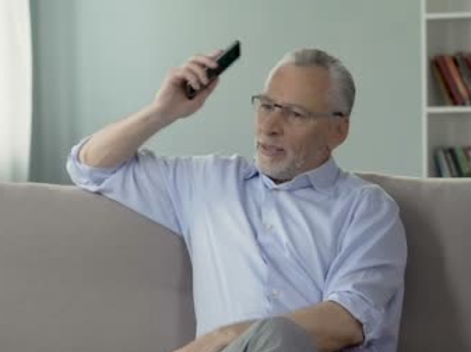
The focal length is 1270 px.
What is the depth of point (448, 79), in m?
4.875
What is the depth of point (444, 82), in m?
4.895
